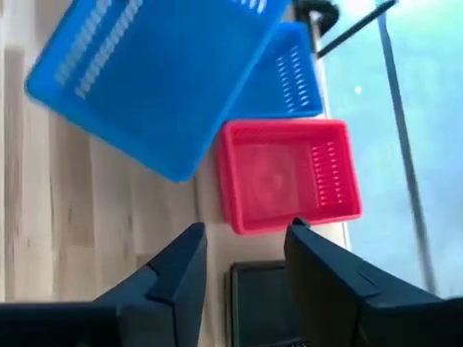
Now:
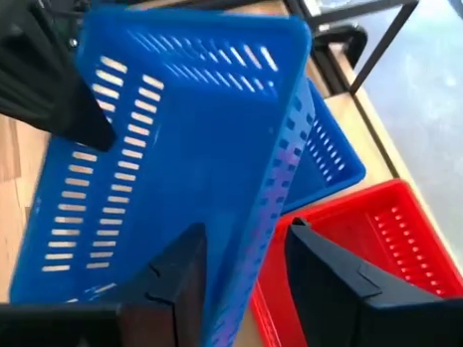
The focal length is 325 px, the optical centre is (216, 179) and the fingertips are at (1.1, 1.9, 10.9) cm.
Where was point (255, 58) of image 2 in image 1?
out of view
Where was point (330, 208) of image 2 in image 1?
[282, 127]
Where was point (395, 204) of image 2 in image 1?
[332, 139]
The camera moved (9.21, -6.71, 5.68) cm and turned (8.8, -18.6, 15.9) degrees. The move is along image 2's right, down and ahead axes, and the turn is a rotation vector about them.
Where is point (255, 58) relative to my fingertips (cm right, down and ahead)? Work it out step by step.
In image 1: out of view, so can't triangulate
Estimated depth ≈ 14.1 cm
Right of the camera = (x − centre x) × depth / focal length = (255 − 216) × 14.1 / 325 = 1.7 cm
Down from the camera = (y − centre y) × depth / focal length = (58 − 179) × 14.1 / 325 = -5.2 cm
Offset = (right, down, depth) − fingertips = (1.7, -5.2, 14.1) − (1.1, 1.9, 10.9) = (0.6, -7.1, 3.2) cm
Would closing now pinch that exact spot? no
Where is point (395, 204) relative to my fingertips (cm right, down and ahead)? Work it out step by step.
In image 1: (332, 139)
Lens distortion: small
Corrected for the turn = (332, 139) rotated by (-8.8, 18.6, -15.9) degrees = (455, 134)
Disparity in y = 134 − 204 = -70 px
Pixels from centre = 134 − 179 = -45 px
Depth = (focal length × move down − pixels from centre × move ahead) / disparity = (325 × (-6.71) − (-45) × 5.68) / (-70) = (-2180.75 − (-255.6)) / (-70) = -1925.15 / (-70) = 27.5 cm
Right of the camera = (x − centre x) × depth / focal length = (395 − 216) × 27.5 / 325 = 15.1 cm
Down from the camera = (y − centre y) × depth / focal length = (204 − 179) × 27.5 / 325 = 2.1 cm
Offset = (right, down, depth) − fingertips = (15.1, 2.1, 27.5) − (1.1, 1.9, 10.9) = (14.0, 0.2, 16.6) cm
Would closing now pinch that exact spot? no
